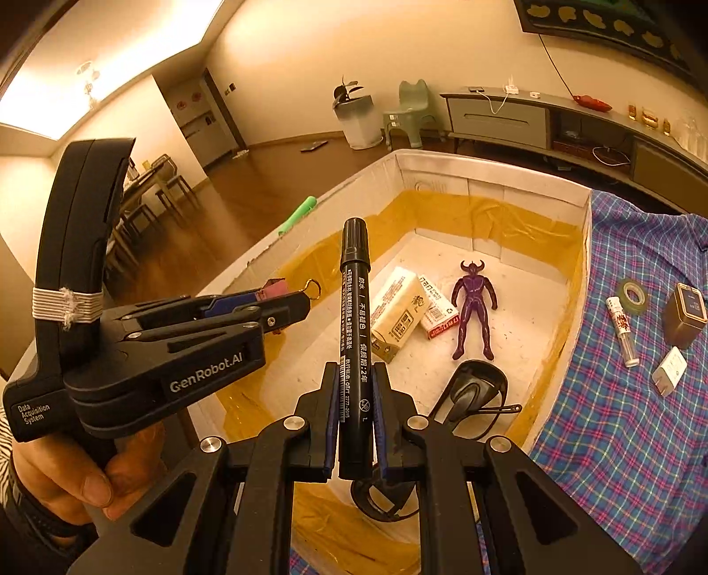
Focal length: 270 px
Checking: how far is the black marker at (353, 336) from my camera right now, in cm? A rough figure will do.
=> The depth is 12 cm.
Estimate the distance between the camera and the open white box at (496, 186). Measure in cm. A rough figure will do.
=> About 22 cm from the camera.
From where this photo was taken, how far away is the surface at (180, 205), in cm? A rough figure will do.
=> 310 cm.
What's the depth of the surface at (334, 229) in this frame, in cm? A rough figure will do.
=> Around 27 cm.
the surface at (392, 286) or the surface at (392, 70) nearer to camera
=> The surface at (392, 286) sits closer.
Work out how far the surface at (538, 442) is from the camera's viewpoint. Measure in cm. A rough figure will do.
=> Roughly 16 cm from the viewpoint.
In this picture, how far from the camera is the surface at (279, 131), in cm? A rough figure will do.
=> Approximately 324 cm.
